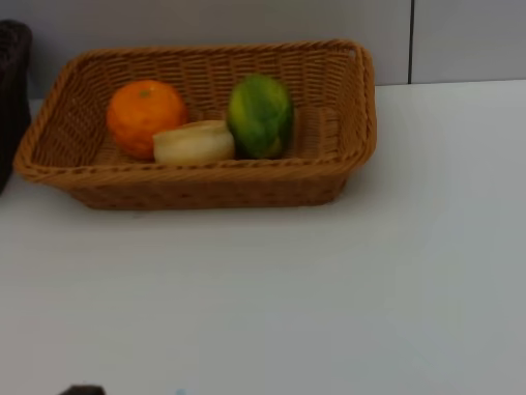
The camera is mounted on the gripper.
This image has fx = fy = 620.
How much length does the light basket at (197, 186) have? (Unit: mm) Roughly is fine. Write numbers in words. three hundred one millimetres
